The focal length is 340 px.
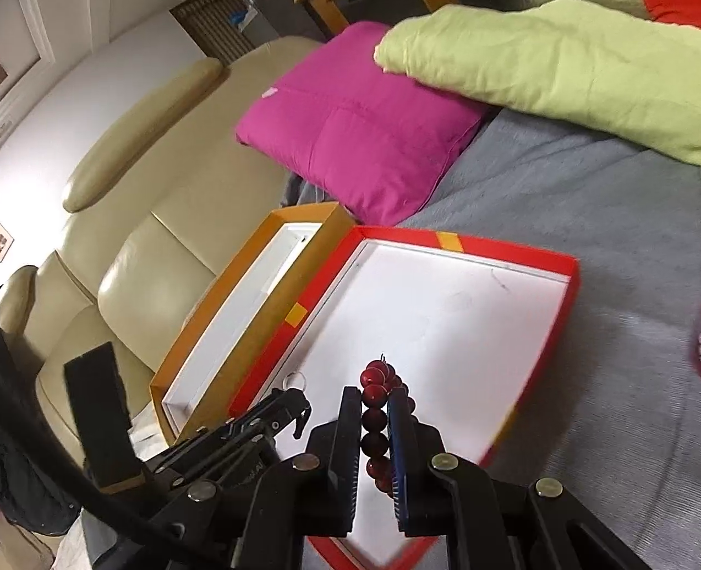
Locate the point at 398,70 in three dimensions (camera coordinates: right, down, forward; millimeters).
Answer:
(60, -292, 388)

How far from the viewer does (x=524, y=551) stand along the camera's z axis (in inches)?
1.93

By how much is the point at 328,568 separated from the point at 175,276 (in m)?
0.515

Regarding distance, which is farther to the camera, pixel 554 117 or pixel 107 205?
pixel 107 205

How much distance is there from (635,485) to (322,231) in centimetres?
38.6

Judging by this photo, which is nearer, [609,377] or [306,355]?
[609,377]

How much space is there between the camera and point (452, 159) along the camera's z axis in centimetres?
41.9

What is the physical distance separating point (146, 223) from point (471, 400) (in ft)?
2.056

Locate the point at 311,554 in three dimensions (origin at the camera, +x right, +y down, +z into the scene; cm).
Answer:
(-3.6, 21.8, 21.1)

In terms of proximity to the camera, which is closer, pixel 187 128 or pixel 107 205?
pixel 107 205

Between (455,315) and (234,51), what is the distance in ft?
15.069

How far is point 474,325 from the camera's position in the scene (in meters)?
0.247

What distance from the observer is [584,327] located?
0.639ft

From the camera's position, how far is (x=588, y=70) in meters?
0.230

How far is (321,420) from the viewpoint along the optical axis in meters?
0.284

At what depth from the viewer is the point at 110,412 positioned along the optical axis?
10.6cm

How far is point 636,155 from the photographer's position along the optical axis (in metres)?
0.247
